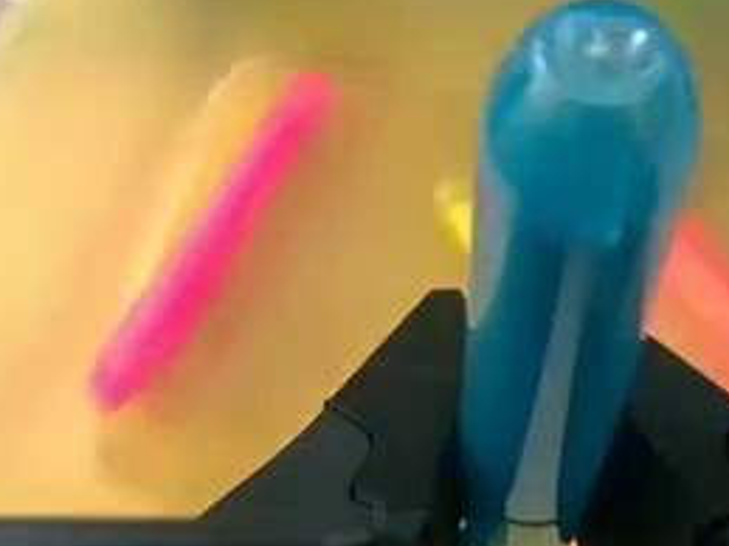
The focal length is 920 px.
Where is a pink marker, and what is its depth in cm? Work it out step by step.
Pixel: (209, 277)
Opposite edges: (102, 409), (331, 81)
Size in the image = sqrt((331 - 102)**2 + (409 - 81)**2) = 400 px
Actual size ~ 9.1 cm
Distance = focal length * actual size / size in the image = 920 * 9.1 / 400 = 20.9 cm
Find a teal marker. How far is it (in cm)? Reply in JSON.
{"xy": [572, 232], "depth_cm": 5.6}
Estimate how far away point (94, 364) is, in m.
0.209
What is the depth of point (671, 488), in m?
0.067
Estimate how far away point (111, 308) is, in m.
0.213
